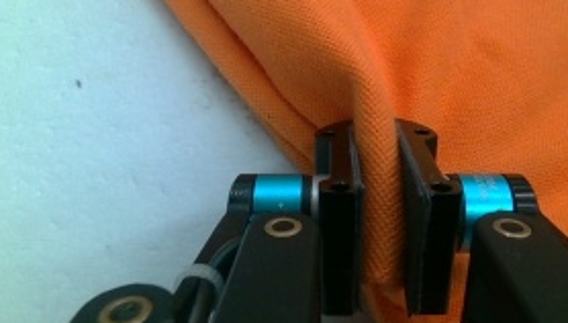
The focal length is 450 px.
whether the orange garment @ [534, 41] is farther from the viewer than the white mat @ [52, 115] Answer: Yes.
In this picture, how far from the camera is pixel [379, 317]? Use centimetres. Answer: About 9.0 cm.
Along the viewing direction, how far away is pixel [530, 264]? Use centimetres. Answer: About 6.1 cm.
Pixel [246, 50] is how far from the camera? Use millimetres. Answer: About 121 mm.
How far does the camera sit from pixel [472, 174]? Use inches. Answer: About 3.3 in.
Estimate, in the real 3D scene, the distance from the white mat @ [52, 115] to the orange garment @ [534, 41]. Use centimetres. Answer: About 15.6 cm.
